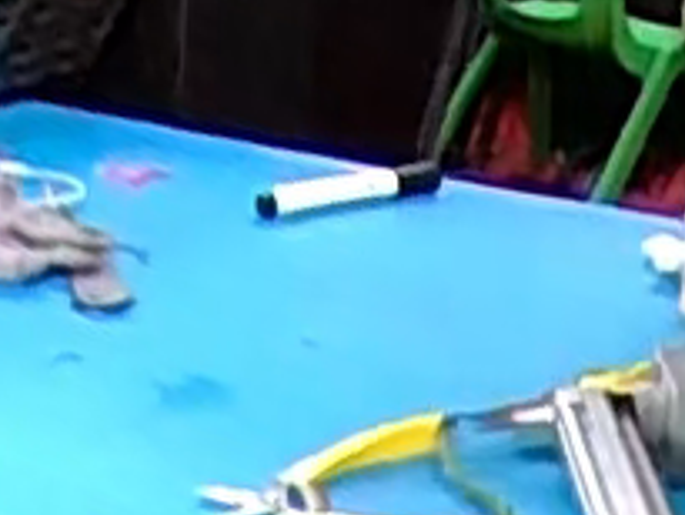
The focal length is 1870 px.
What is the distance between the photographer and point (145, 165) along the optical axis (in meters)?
1.261

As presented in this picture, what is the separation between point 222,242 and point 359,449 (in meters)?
0.307

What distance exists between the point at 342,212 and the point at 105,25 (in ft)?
1.292

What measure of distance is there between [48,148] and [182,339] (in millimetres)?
354

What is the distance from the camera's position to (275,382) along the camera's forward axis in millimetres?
949

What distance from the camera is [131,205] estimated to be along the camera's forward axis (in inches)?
46.69

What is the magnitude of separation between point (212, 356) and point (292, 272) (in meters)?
0.139

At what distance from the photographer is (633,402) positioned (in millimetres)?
838

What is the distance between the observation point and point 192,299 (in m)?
1.015

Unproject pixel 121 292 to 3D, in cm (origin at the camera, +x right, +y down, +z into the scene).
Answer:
(-12.2, 1.9, 103.2)

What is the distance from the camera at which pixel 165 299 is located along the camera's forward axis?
1.015m

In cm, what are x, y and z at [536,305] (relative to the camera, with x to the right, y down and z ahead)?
(11.4, 2.9, 109.8)

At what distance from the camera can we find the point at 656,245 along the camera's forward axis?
1121 millimetres

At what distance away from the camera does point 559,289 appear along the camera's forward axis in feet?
3.724

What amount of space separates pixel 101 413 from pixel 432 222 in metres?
0.366

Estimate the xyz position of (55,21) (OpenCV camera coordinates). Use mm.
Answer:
(-217, -178, 1421)

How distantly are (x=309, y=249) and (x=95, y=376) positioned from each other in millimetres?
234

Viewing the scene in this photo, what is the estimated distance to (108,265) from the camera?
1.069 meters
